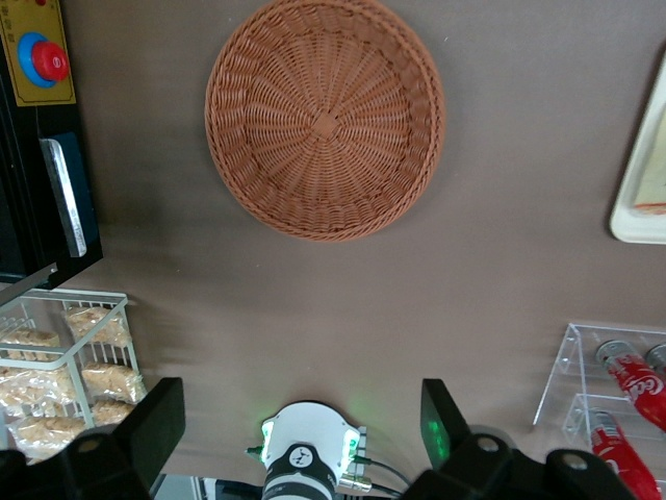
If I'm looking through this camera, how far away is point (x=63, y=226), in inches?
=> 20.2 inches.
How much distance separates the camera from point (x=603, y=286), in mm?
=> 598 millimeters.
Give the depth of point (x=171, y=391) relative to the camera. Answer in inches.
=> 5.4 inches.
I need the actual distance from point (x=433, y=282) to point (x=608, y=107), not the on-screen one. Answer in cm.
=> 31.8 centimeters.
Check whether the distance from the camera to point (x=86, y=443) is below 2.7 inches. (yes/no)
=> No.
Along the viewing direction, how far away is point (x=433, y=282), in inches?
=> 24.5 inches.
